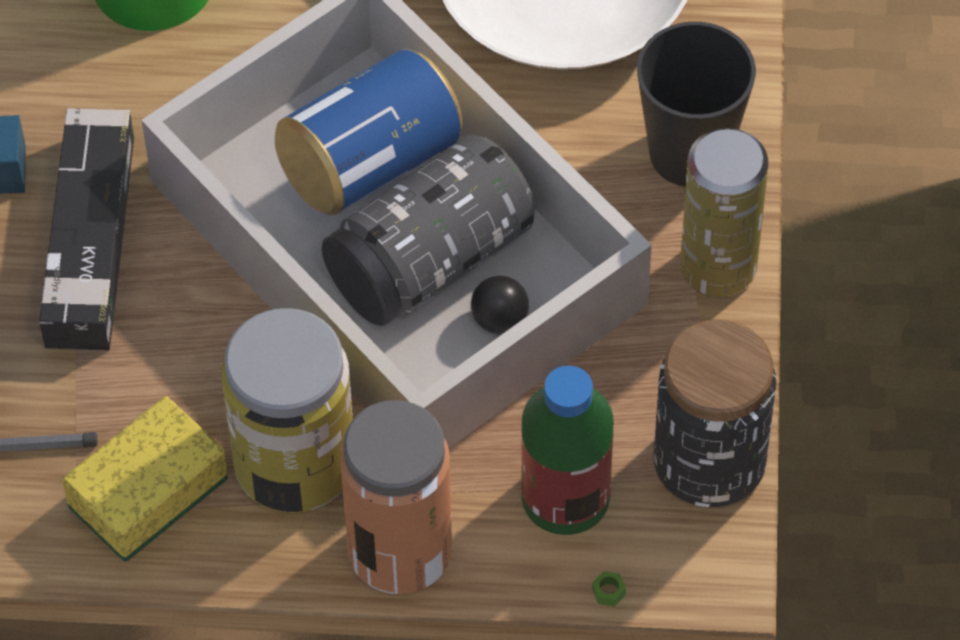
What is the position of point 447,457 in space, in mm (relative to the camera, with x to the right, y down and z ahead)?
(-20, 86, 2187)

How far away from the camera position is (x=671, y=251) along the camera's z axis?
2.416 meters

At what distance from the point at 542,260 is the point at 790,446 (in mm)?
953

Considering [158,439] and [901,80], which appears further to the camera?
[901,80]

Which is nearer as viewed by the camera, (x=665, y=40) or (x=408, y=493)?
(x=408, y=493)

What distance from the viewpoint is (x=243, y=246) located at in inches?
93.08

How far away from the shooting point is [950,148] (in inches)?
137.50

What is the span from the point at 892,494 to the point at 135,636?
719mm

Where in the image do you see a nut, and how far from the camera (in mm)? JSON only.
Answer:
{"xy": [609, 579], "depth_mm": 2276}

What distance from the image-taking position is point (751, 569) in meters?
2.286

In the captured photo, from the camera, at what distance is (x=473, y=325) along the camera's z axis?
2382 mm

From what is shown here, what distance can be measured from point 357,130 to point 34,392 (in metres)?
0.282

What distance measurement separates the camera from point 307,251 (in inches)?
95.08

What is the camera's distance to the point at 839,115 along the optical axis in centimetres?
351.5

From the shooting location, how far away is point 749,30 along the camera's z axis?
8.251 feet

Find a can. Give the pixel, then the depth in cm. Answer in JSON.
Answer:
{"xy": [723, 211], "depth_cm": 230.1}

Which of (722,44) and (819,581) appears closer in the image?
(722,44)

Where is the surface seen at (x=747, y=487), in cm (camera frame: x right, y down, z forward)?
(17.6, 11.0, 229.7)

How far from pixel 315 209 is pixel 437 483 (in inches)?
10.78
